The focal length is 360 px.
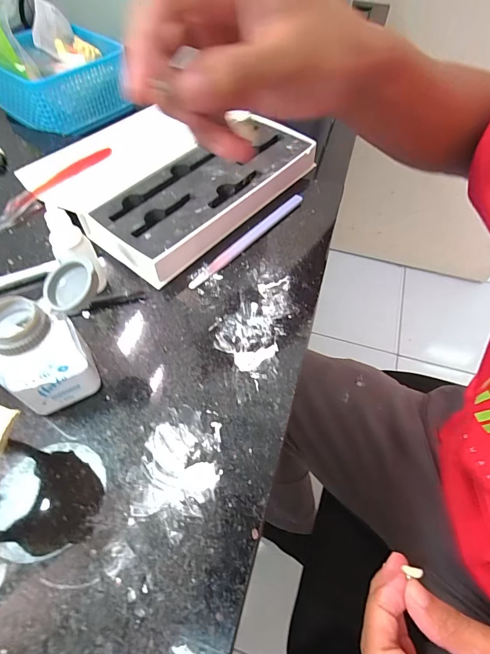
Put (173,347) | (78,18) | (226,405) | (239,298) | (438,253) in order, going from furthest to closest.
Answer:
(438,253) > (78,18) > (239,298) > (173,347) > (226,405)

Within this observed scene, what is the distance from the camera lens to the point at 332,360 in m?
0.55

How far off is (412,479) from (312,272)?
0.28 meters

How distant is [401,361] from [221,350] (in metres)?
1.01

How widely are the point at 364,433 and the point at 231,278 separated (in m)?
0.30

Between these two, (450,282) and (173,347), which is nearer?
(173,347)

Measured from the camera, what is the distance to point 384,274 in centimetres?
131.3

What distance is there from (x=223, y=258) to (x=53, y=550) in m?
0.22

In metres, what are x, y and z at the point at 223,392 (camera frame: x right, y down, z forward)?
(-0.014, 0.042, 0.231)

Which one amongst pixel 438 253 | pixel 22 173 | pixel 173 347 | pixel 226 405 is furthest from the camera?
pixel 438 253

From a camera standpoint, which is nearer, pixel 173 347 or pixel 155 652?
pixel 155 652

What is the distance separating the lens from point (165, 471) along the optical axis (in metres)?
0.20

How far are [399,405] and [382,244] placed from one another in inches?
35.55

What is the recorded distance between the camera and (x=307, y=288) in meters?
0.28

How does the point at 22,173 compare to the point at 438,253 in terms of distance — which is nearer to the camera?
the point at 22,173

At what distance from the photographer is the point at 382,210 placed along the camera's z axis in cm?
116.9

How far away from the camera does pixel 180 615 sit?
0.551 ft

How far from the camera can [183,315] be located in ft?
0.87

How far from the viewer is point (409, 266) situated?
132.1 cm

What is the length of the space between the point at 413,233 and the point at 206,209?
112.6 centimetres

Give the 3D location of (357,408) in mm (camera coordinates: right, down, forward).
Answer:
(152, 110, 488)

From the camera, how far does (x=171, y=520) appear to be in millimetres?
190

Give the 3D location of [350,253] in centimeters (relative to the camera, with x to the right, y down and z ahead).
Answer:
(38.2, -26.7, 131.3)
